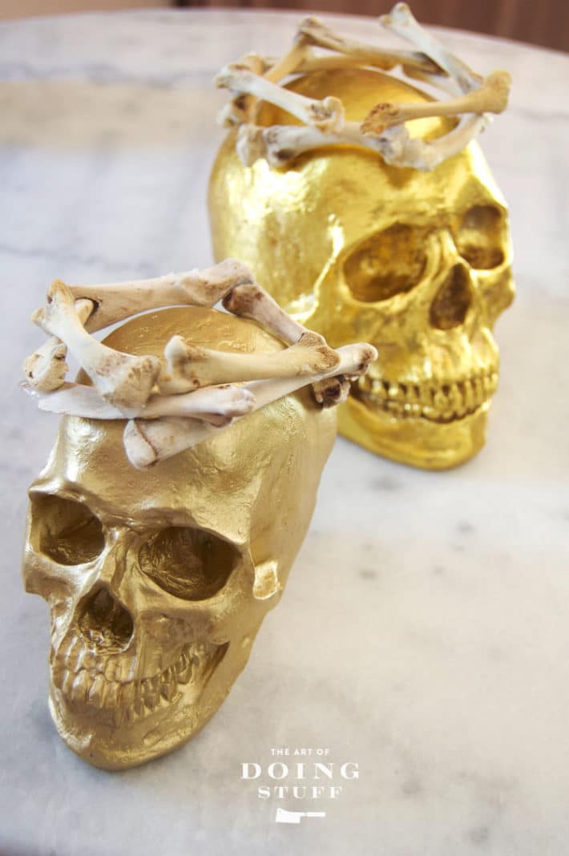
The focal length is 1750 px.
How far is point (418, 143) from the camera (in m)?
0.769
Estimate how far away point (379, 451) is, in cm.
84.6
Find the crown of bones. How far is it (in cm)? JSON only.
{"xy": [187, 366], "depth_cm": 59.8}
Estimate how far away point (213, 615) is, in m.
0.638
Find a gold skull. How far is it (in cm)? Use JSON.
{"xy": [167, 555], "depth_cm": 65.4}
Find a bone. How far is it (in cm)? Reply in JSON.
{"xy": [193, 430], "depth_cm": 60.8}
